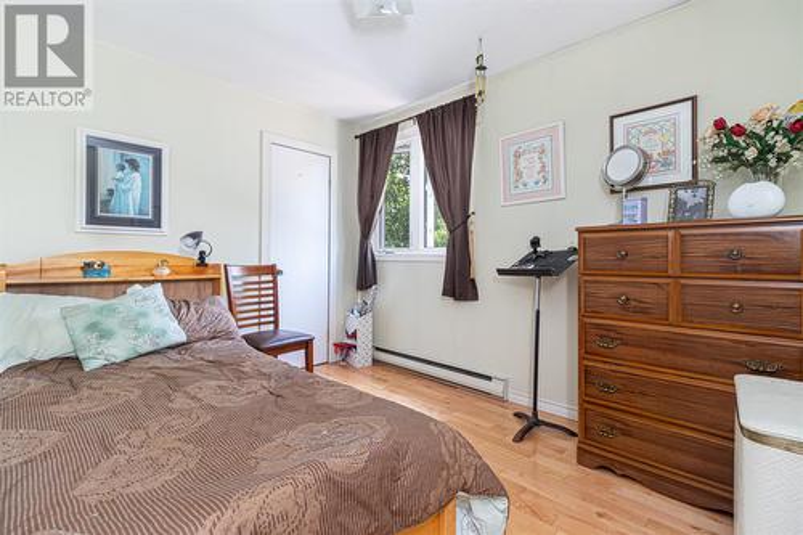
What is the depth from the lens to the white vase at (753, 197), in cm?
159.1
